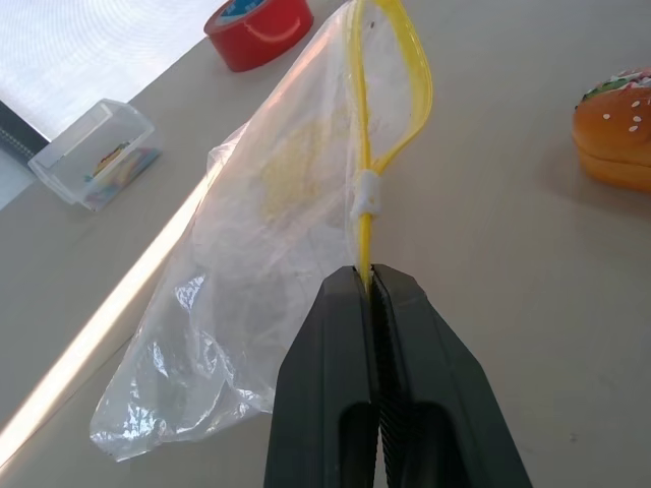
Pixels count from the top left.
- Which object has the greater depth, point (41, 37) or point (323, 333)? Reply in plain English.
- Probably point (41, 37).
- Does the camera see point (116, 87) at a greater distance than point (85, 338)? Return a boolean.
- True
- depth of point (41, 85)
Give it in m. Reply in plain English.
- Estimated at 0.689 meters.
